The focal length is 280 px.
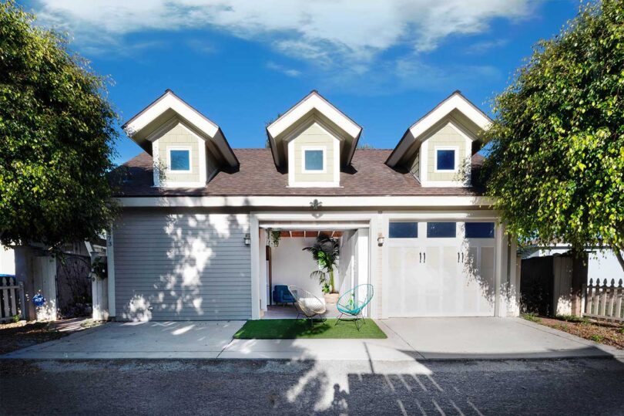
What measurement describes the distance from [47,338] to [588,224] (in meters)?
11.1

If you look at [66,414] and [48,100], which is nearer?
[66,414]

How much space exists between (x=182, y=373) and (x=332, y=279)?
23.0 feet

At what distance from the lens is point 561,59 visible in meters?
5.32

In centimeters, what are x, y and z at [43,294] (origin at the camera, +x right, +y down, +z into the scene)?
(-736, 237, 756)

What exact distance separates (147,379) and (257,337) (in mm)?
2146

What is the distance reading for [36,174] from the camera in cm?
453

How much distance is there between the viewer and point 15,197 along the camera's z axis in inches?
172

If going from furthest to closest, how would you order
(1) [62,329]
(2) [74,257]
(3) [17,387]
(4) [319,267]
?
(4) [319,267] → (2) [74,257] → (1) [62,329] → (3) [17,387]

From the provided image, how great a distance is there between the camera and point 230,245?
739 cm

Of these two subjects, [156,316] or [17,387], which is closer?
[17,387]

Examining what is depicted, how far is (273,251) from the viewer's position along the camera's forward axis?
10906 millimetres

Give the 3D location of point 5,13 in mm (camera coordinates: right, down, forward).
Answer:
(-5079, -3212, 4562)

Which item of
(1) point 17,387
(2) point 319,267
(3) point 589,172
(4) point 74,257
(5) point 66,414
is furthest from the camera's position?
(2) point 319,267

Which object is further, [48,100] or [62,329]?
[62,329]

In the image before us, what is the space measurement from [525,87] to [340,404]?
281 inches

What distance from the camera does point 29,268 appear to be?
7426mm

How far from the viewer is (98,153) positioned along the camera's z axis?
19.6ft

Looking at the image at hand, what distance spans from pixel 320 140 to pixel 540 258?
23.7 ft

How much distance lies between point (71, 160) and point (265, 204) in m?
3.97

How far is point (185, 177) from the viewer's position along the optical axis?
7715mm

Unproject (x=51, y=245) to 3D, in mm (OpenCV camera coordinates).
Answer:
(-6020, 871, 6367)

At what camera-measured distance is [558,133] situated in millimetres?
5121
